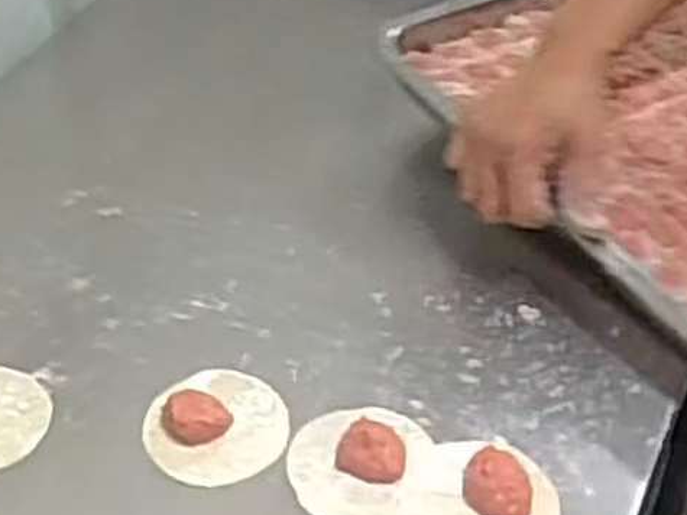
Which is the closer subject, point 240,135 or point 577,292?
point 577,292

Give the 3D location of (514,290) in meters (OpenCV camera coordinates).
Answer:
(0.109, 0.020, 0.747)

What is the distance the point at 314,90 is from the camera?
93.9 centimetres

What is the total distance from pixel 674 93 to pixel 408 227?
0.217 m

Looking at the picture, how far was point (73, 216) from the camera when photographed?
0.818 metres

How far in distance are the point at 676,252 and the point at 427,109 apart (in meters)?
0.211

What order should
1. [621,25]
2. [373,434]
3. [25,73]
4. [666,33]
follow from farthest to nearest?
[25,73], [666,33], [621,25], [373,434]

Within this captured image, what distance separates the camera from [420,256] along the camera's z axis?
77.6 cm

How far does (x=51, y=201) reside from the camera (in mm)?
832

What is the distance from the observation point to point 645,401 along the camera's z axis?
67.5cm

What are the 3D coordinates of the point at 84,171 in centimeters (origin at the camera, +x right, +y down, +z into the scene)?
(-19.8, -6.5, 86.0)

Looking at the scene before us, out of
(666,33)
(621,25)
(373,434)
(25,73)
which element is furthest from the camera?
(25,73)

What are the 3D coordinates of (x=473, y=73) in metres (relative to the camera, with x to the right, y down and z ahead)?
(0.095, -0.136, 0.843)

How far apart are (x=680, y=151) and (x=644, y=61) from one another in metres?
0.098

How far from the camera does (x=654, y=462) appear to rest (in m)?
0.646

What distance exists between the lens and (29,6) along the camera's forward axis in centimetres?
102.7

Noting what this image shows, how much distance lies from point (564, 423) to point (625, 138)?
0.742 ft

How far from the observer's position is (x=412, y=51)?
845mm

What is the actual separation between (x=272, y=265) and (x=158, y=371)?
0.372 feet

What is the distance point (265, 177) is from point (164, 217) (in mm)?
103

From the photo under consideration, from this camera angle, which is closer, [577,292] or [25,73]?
[577,292]

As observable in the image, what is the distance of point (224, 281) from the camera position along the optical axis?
2.510 feet

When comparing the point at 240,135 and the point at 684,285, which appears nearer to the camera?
the point at 684,285
